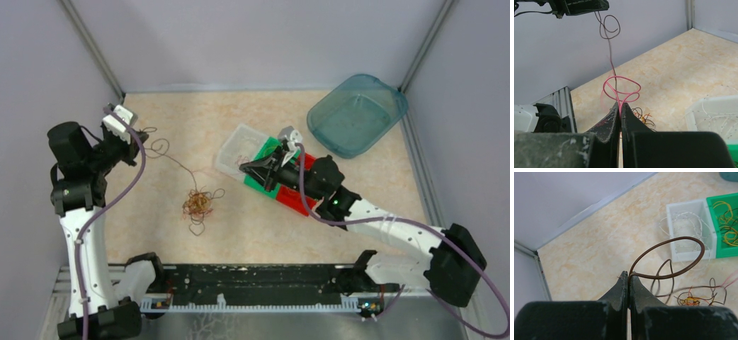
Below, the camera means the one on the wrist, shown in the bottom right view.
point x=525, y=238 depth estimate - 615 mm
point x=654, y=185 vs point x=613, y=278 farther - Point x=654, y=185
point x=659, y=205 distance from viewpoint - 581 mm
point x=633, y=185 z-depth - 662 mm
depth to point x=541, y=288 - 582 mm
